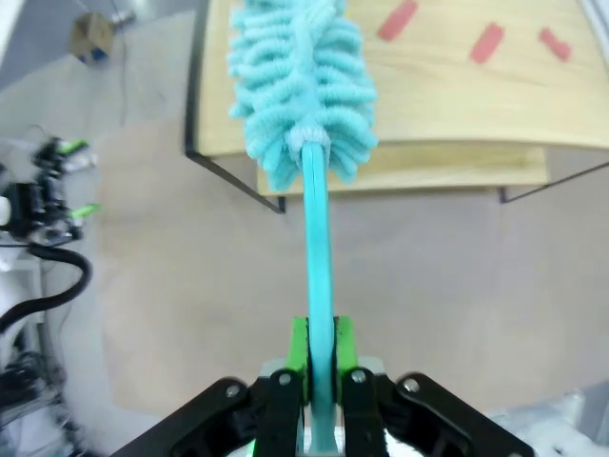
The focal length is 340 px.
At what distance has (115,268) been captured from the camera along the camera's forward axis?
0.62 metres

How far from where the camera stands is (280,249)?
0.58 m

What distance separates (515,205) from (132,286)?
0.74m

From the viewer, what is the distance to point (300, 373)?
0.11 meters

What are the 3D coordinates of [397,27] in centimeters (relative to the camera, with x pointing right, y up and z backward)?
(7.5, 16.8, -23.4)

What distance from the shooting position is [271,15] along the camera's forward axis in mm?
141

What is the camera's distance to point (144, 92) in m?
1.59

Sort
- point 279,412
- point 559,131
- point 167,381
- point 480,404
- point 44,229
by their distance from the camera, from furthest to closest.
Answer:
point 167,381 → point 480,404 → point 44,229 → point 559,131 → point 279,412

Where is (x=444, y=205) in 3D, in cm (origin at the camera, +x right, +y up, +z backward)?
(24.3, 5.3, -55.7)

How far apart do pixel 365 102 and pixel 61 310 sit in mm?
2083

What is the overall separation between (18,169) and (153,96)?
110.3cm

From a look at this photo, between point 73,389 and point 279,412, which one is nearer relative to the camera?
point 279,412

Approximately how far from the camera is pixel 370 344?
562 millimetres

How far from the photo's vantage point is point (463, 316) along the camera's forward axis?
1.790 ft

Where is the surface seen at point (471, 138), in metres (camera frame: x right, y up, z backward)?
(0.123, 0.071, -0.224)

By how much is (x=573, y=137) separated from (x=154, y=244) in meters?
0.65

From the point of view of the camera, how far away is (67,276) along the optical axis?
1.60 meters

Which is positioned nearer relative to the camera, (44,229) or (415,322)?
(44,229)

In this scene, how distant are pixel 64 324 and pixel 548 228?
217.8 cm

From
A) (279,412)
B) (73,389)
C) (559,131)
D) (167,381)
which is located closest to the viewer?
(279,412)

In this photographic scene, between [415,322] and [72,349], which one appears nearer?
[415,322]

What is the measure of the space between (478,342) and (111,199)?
75.6 centimetres

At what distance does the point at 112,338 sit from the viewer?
61.5 cm
